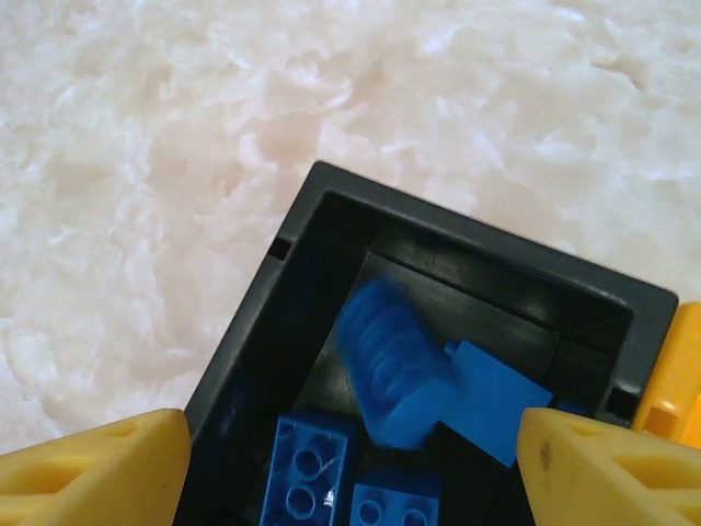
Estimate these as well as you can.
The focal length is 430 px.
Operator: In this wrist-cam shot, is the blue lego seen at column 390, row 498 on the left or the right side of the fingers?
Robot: Right.
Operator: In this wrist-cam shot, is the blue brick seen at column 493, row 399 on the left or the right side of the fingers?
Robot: Right.
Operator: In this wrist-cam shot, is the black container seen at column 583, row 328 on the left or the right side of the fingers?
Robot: Right.
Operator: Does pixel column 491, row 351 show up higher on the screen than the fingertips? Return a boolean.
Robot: True.
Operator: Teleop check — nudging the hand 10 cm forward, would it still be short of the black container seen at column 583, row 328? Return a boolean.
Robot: False
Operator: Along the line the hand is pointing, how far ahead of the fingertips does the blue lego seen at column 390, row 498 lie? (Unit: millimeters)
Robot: 38 mm.
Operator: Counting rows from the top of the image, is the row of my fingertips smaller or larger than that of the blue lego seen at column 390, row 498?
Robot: Smaller.
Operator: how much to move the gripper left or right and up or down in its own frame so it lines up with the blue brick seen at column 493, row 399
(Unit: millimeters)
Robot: Right 54 mm; down 43 mm.
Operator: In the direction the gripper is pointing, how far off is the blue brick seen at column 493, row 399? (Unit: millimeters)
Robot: 56 mm.
